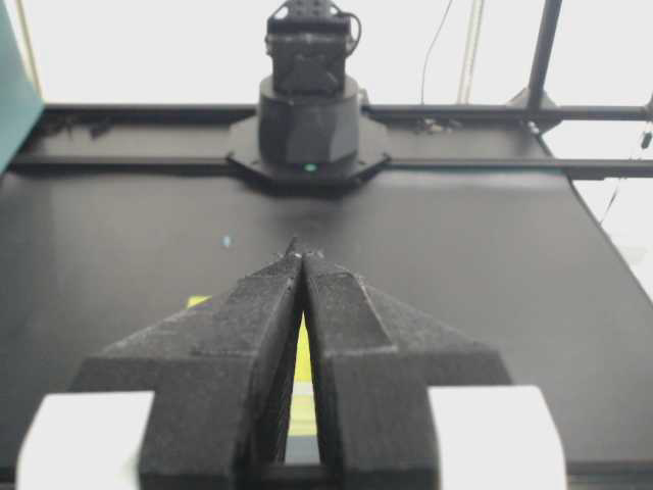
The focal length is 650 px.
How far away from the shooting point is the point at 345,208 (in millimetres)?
758

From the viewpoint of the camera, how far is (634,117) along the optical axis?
39.04 inches

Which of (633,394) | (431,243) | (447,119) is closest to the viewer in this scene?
(633,394)

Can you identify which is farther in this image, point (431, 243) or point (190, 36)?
point (190, 36)

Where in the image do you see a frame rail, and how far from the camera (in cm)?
(439,163), 83.9 cm

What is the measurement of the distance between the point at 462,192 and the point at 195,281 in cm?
35.8

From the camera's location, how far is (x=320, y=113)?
2.472 ft

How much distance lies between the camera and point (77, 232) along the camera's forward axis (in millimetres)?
708

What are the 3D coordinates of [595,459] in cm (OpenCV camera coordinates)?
(19.8, 15.5, 45.6)

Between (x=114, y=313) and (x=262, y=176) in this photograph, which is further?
(x=262, y=176)

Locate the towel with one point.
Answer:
(302, 357)

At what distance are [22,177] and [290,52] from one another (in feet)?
1.258

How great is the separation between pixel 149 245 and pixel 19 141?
32.2cm

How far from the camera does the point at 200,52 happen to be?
1.256 metres

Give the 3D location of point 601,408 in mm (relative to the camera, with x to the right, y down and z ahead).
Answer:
(221, 129, 498)

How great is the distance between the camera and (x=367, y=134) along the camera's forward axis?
2.873ft

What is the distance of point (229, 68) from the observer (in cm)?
127.7

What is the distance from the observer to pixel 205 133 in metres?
0.936

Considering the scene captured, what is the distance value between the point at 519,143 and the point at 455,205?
21.5 cm
